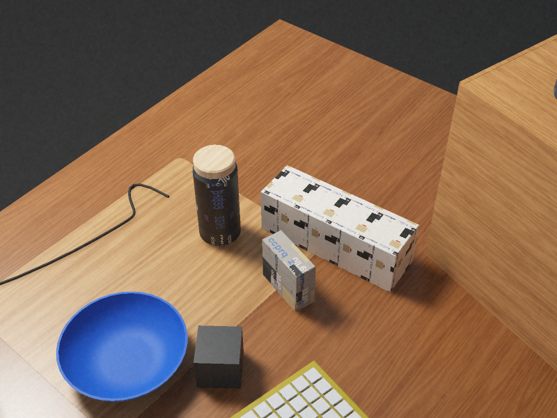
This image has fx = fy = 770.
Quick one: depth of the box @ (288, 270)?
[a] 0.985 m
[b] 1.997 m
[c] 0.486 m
[a]
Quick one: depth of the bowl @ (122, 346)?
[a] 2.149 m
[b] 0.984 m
[b]
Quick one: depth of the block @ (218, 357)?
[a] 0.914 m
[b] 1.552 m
[a]
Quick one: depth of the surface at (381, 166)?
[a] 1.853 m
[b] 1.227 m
[b]
